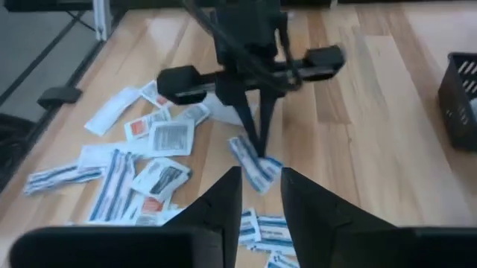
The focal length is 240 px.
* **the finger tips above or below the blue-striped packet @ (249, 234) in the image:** above
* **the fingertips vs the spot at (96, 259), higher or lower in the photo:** higher
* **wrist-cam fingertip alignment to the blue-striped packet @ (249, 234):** 0 inches left, then 5 inches down
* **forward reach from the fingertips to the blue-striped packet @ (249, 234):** 3 inches
